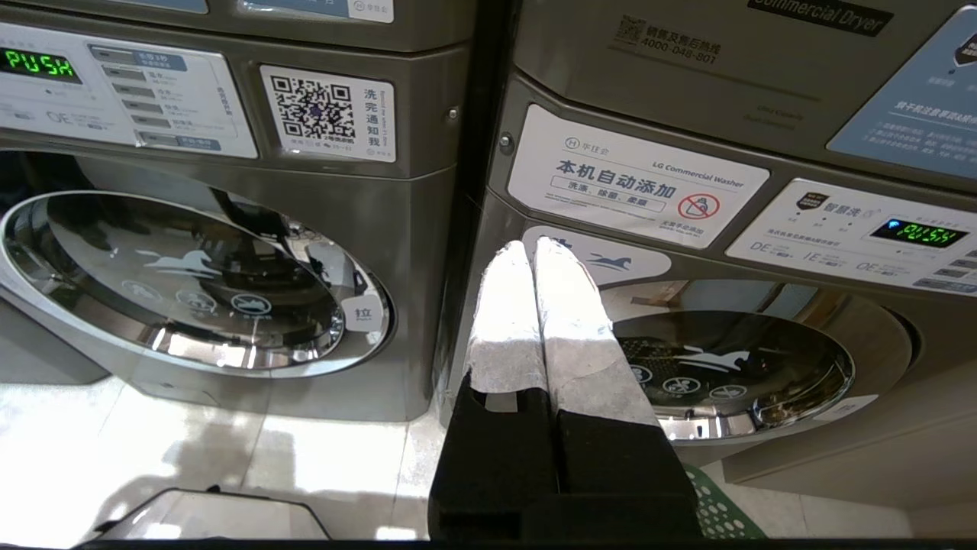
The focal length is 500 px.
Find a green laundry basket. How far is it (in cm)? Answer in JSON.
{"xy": [727, 524], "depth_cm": 92.4}
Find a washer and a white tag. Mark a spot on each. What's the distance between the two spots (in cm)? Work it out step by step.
Washer: at (225, 222), depth: about 53.8 cm
White tag: at (605, 178), depth: about 40.4 cm
Gap across the image: about 38.4 cm
Depth gap = 53.8 - 40.4 = 13.4 cm
Straight-line distance = sqrt(gap across the image^2 + depth gap^2) = sqrt(38.4^2 + 13.4^2) = 40.7 cm
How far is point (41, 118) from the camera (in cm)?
40.1
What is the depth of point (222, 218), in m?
0.532
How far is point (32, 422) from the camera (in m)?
1.055
